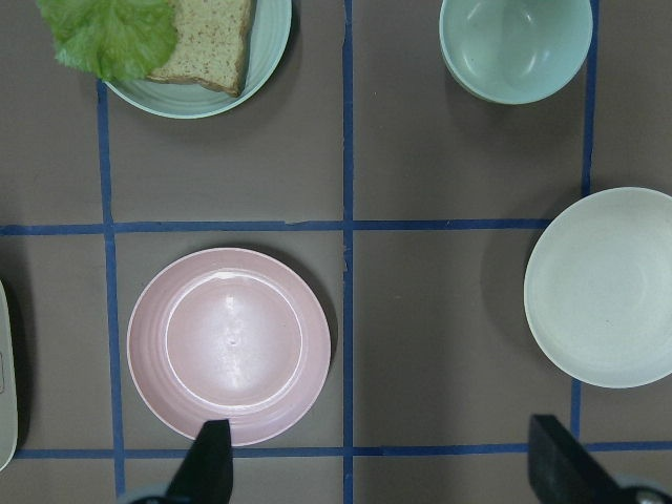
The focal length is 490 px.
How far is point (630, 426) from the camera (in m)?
0.529
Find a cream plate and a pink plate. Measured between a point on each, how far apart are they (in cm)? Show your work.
Cream plate: at (599, 275), depth: about 50.0 cm
Pink plate: at (229, 341), depth: about 51.4 cm
Offset in the image plane: about 38.6 cm
Depth offset = 51.4 - 50.0 = 1.4 cm
Straight-line distance = sqrt(offset in the image plane^2 + depth offset^2) = sqrt(38.6^2 + 1.4^2) = 38.6 cm
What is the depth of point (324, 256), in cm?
50.6
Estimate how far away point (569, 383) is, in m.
0.523
